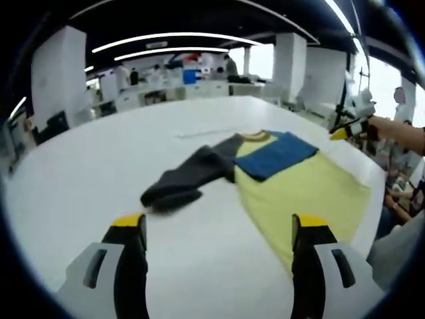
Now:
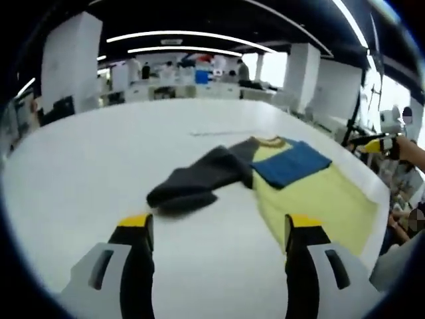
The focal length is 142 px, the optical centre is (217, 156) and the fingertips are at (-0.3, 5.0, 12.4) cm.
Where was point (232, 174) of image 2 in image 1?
[216, 170]
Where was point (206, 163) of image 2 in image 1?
[192, 163]
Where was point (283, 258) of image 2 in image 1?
[269, 249]
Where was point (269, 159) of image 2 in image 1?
[253, 153]
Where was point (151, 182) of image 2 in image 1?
[143, 185]
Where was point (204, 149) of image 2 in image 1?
[191, 150]
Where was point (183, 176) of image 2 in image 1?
[172, 177]
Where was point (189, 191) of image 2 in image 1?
[177, 190]
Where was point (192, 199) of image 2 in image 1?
[180, 196]
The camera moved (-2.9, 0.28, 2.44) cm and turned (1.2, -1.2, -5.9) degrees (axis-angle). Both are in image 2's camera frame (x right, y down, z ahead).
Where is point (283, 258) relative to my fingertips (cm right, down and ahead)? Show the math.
In image 1: (269, 249)
Lens distortion: too large to triangulate
Estimated depth ~ 13.7 cm
Right of the camera ~ 8.8 cm
Down from the camera ~ 13.6 cm
Offset = (right, down, depth) - fingertips = (8.8, 13.6, 13.7) - (-0.3, 5.0, 12.4) = (9.1, 8.6, 1.3) cm
Between the fingers? no
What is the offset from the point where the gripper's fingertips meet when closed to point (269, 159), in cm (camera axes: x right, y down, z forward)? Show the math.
In image 1: (253, 153)
Lens distortion: too large to triangulate
Estimated depth ~ 33.2 cm
Right of the camera ~ 12.8 cm
Down from the camera ~ 0.9 cm
Offset = (right, down, depth) - fingertips = (12.8, 0.9, 33.2) - (-0.3, 5.0, 12.4) = (13.1, -4.1, 20.8) cm
Between the fingers? no
